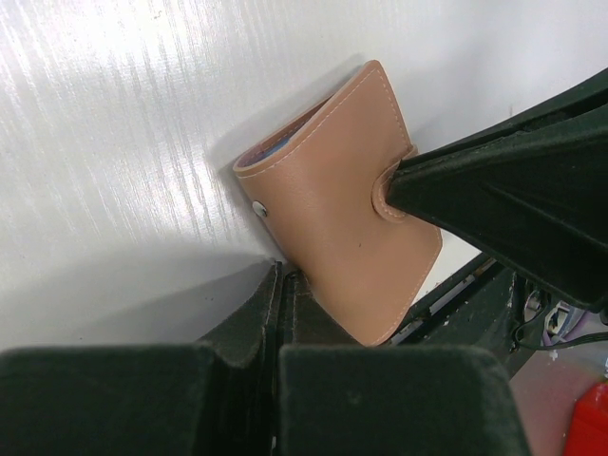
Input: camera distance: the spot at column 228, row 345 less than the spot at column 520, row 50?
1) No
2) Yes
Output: 2
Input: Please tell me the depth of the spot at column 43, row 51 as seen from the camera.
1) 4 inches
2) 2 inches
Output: 1
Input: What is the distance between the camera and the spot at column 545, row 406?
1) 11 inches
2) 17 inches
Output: 2
